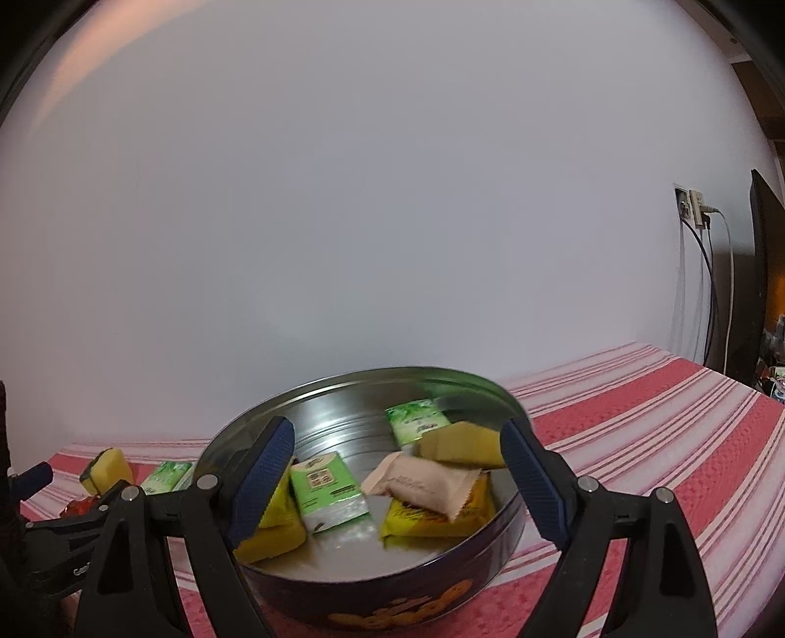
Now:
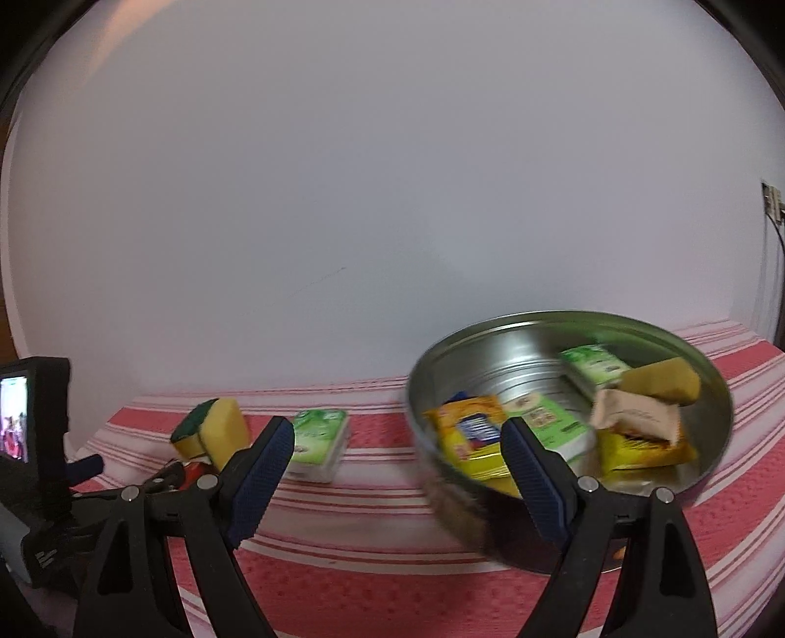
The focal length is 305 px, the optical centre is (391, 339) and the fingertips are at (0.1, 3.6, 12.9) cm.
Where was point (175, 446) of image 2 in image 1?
[83, 485]
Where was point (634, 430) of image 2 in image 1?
[405, 499]
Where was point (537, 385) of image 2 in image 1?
[353, 444]
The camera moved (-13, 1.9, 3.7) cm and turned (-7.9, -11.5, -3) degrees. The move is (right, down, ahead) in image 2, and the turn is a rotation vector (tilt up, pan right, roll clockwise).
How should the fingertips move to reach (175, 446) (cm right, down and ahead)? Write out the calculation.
Same point in image 1: (83, 485)
Lens distortion: too large to triangulate
Depth by eye: about 24.2 cm
Right of the camera: about -22.5 cm
Down from the camera: about 11.1 cm
From the fingertips = (right, down, depth) - fingertips = (-22.5, 11.1, 24.2) - (0.1, 3.6, 12.9) = (-22.6, 7.5, 11.3) cm
Is that point where the fingertips would close? no
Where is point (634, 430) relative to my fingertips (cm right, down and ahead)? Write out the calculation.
Same point in image 1: (405, 499)
Lens distortion: too large to triangulate
Depth by eye: about 15.9 cm
Right of the camera: about 17.4 cm
Down from the camera: about 6.5 cm
From the fingertips = (right, down, depth) - fingertips = (17.4, 6.5, 15.9) - (0.1, 3.6, 12.9) = (17.3, 2.9, 3.0) cm
Is that point where the fingertips would close? no
